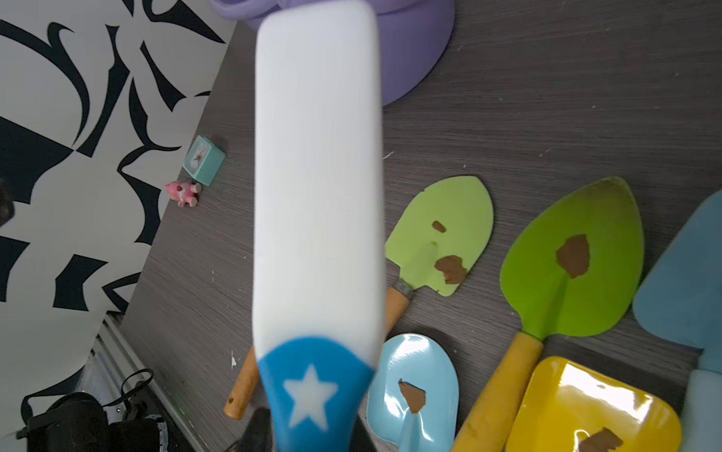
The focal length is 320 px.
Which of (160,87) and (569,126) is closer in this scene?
(569,126)

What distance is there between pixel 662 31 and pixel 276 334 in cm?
33.7

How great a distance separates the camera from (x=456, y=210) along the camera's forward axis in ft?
0.97

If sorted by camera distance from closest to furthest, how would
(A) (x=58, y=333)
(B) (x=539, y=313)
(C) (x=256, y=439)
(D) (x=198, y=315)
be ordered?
(C) (x=256, y=439), (B) (x=539, y=313), (D) (x=198, y=315), (A) (x=58, y=333)

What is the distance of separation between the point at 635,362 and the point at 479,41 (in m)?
0.28

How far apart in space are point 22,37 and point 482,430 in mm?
704

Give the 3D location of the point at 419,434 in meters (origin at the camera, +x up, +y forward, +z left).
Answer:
(-0.154, 0.255, -0.044)

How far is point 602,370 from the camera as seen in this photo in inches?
8.89

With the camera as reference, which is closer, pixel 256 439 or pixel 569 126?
pixel 256 439

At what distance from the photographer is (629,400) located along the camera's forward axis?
0.20 metres

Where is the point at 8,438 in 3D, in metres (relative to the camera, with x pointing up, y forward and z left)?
(-0.204, 0.265, 0.362)

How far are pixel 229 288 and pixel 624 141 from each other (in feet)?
1.38

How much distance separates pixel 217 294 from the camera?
0.43 meters

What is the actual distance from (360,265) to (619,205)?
0.23 m

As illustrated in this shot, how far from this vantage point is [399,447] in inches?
10.04

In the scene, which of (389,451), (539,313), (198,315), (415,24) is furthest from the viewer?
(198,315)

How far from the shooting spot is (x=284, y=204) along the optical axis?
7.8 centimetres

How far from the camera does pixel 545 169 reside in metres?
0.28

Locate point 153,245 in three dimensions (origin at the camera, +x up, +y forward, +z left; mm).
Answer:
(-34, 551, 395)

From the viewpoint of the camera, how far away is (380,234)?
0.257ft

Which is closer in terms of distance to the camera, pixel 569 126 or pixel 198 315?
pixel 569 126

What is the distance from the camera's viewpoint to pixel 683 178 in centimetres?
23.7

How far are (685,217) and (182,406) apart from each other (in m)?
0.53
